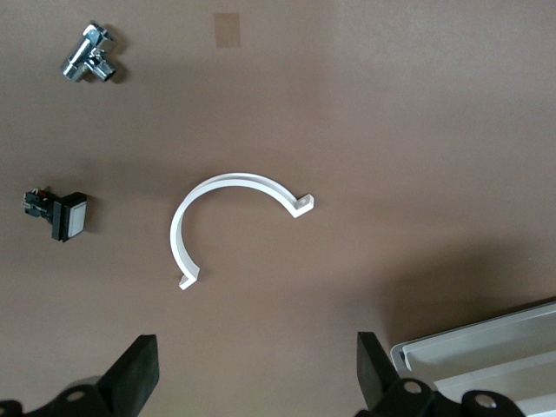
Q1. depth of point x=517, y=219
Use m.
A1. 0.407

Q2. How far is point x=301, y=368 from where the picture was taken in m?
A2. 0.515

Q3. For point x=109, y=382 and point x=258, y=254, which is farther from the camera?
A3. point x=258, y=254

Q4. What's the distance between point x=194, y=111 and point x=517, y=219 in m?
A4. 0.399

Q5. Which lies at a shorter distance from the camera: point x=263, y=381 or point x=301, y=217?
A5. point x=301, y=217

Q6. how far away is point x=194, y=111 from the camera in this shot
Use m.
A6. 0.348

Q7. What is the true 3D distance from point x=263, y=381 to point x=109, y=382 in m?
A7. 0.463

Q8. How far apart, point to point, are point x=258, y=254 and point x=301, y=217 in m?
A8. 0.073

